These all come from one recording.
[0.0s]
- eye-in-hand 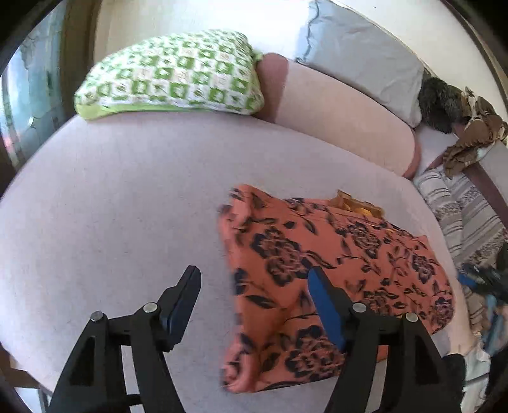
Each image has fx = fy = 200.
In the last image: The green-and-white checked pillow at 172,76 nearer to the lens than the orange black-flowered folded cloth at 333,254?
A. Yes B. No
B
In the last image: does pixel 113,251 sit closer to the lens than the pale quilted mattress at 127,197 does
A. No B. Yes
B
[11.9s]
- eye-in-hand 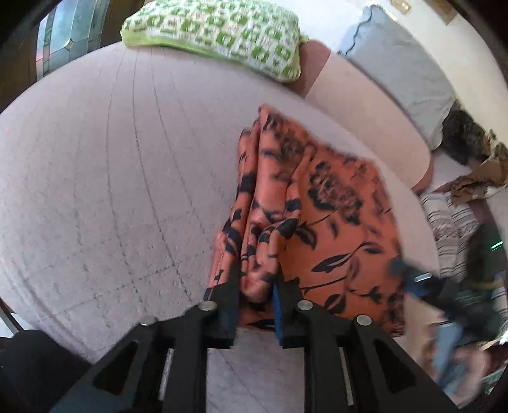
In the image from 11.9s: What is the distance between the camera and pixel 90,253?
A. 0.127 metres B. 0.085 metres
B
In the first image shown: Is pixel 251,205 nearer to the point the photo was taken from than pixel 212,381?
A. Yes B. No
B
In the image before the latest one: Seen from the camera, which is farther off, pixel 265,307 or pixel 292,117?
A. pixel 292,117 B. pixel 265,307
A
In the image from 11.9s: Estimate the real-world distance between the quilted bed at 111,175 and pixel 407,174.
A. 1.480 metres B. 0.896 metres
B
